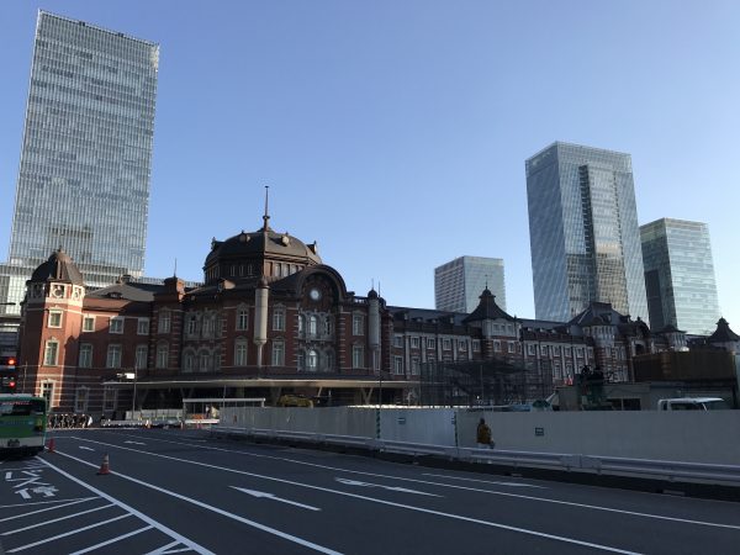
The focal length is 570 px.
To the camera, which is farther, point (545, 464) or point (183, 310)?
point (183, 310)

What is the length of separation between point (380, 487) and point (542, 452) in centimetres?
725

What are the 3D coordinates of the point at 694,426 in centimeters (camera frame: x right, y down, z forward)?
(892, 408, 1563)

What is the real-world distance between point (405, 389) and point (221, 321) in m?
22.1

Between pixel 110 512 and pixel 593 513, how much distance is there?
32.0 feet

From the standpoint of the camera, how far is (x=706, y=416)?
15.4m

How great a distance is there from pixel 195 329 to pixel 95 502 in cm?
5263

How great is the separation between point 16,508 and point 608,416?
16048mm

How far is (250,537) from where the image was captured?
9.26 meters

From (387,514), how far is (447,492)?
3.59 meters

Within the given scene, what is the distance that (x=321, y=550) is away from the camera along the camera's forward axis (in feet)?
27.2

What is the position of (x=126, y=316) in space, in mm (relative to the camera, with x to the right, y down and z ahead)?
(-27386, 4368, 64062)

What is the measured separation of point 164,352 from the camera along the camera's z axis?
6344 centimetres

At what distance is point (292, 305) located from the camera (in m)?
61.5

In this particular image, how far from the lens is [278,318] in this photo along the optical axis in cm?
6066

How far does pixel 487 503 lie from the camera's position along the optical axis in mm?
12445

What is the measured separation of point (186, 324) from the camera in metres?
64.2

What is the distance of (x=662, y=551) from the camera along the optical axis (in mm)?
8148

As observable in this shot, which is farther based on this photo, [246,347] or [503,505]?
[246,347]

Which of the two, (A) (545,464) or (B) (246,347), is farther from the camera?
(B) (246,347)

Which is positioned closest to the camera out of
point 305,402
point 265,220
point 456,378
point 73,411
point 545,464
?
point 545,464

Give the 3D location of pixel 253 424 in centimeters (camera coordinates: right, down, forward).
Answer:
(-738, 933, 3606)

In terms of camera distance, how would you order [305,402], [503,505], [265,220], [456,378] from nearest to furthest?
[503,505] → [456,378] → [305,402] → [265,220]
